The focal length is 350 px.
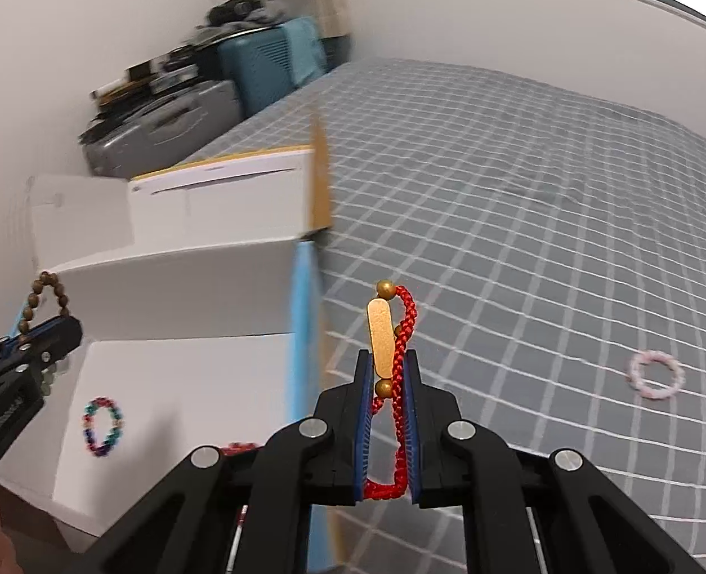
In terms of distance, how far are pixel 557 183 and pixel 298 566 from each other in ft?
2.179

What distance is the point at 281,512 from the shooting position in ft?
0.169

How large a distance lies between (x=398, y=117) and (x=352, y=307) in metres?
0.605

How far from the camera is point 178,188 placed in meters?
0.481

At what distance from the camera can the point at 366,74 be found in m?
0.976

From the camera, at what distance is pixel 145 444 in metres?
0.273

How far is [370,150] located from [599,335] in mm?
540

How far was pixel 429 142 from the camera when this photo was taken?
67.2cm

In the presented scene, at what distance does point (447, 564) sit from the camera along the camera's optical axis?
0.620 feet

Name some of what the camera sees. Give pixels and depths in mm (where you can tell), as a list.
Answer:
- pink-white bead bracelet [655, 375]
- red braided cord bracelet [402, 327]
- grey checked bed [550, 248]: 417 mm
- multicolour bead bracelet [101, 427]
- box [184, 361]: 339 mm

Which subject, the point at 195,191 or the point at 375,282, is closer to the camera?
the point at 375,282

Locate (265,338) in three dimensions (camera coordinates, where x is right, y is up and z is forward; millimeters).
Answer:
(-92, -54, 354)

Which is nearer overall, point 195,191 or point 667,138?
point 195,191

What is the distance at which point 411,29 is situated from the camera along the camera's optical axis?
93.6 centimetres

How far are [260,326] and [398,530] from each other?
0.232 metres

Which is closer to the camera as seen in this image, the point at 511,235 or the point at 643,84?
the point at 511,235

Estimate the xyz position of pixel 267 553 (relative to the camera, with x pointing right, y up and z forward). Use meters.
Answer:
(-0.015, -0.043, 0.042)

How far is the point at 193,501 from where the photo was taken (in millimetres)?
52
